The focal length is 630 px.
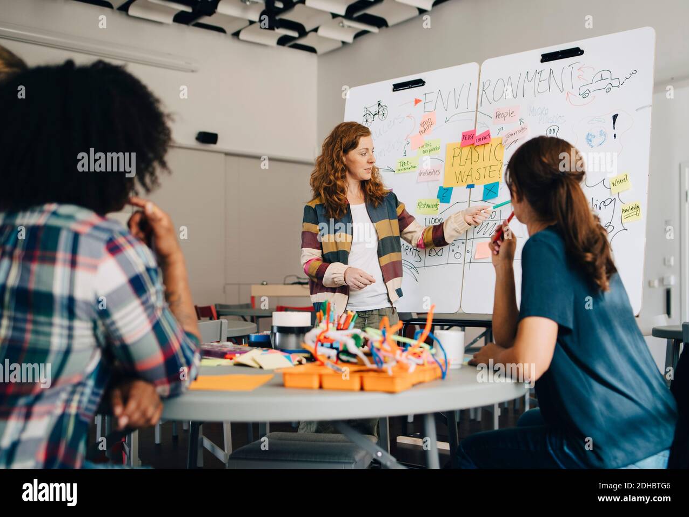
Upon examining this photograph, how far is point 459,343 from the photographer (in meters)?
1.57

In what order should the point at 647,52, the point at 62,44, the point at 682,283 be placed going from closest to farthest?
the point at 647,52, the point at 682,283, the point at 62,44

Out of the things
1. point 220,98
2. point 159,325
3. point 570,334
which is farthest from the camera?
point 220,98

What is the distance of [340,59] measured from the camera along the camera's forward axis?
25.8 ft

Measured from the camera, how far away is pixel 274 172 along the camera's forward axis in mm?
7975

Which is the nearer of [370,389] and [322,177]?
[370,389]

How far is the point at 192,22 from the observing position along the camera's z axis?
7.06 metres

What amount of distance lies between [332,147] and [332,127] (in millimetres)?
4988

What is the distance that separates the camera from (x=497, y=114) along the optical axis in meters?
3.15

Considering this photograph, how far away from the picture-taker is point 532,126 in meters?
3.04

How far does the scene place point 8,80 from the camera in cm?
115

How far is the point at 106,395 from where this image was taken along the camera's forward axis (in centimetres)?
114

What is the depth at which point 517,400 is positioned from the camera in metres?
4.84

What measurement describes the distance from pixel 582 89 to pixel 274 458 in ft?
7.34

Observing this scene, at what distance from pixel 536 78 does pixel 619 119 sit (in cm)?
47

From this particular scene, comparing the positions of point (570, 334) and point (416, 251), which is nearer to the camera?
point (570, 334)

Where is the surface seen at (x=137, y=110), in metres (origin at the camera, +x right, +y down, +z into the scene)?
(-0.38, -0.27, 1.16)

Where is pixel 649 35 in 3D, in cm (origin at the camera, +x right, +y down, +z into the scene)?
(132, -97, 272)

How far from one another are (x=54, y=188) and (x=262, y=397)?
517mm

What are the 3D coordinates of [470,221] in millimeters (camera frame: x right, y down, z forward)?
(598, -176, 2981)

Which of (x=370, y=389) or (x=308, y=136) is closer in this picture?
(x=370, y=389)

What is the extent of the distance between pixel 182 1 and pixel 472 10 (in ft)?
9.72

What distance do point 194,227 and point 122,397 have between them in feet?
20.7
